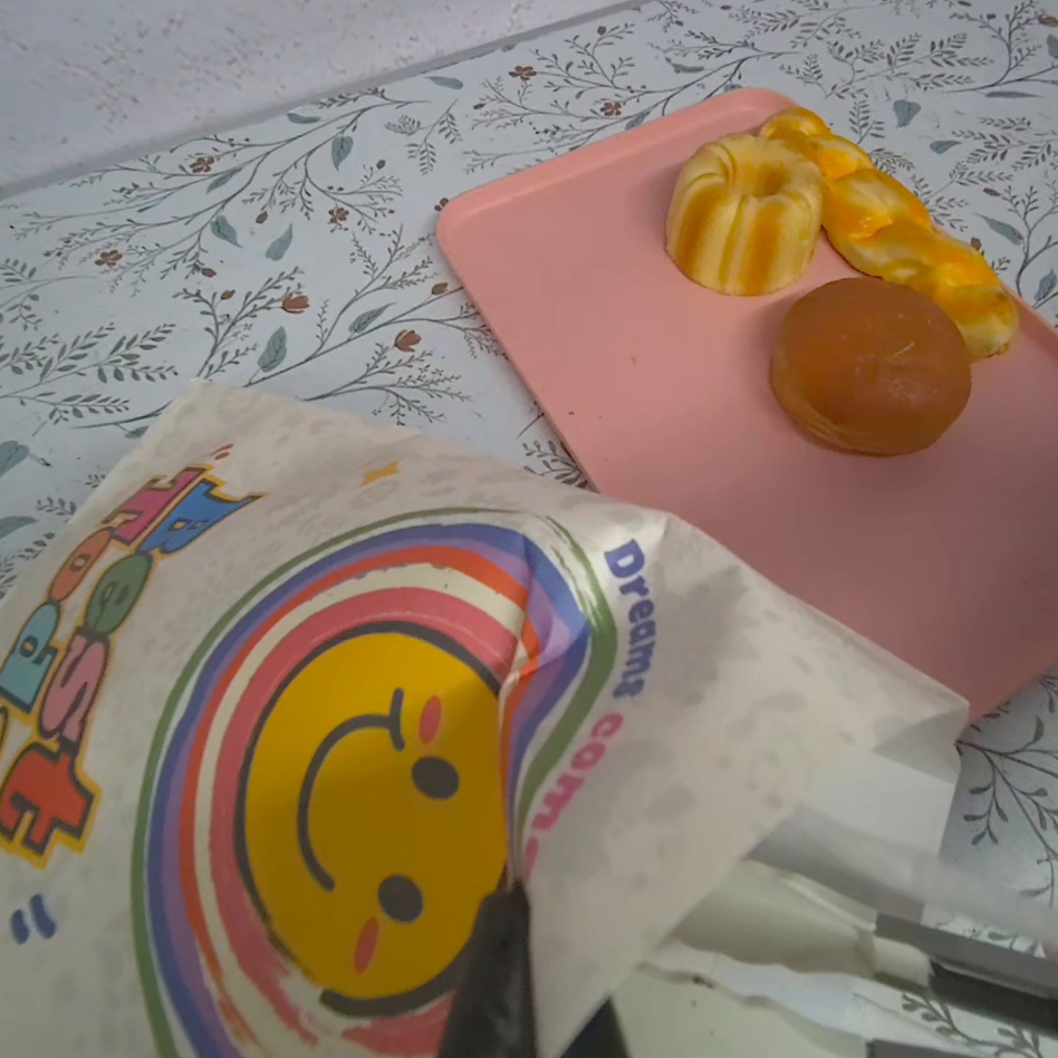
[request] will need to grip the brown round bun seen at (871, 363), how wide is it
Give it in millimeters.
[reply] 94 mm
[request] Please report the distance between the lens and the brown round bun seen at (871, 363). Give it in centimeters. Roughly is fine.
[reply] 36 cm
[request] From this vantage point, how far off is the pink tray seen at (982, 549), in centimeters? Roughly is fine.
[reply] 36 cm
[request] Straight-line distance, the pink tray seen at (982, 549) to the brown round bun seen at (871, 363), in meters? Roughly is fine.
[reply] 0.10 m
